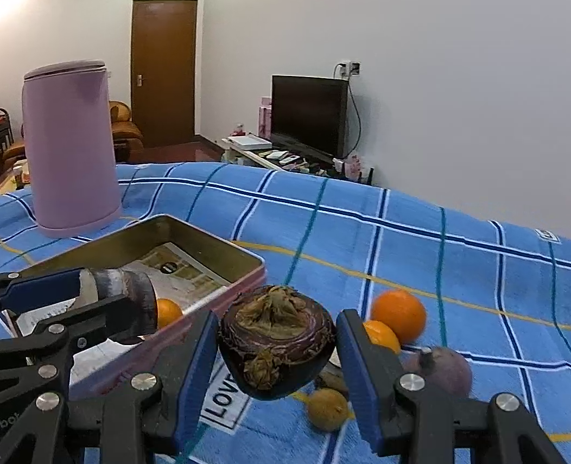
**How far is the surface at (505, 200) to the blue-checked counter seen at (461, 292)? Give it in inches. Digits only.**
42.5

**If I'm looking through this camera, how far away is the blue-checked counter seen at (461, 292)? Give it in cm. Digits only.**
31.4

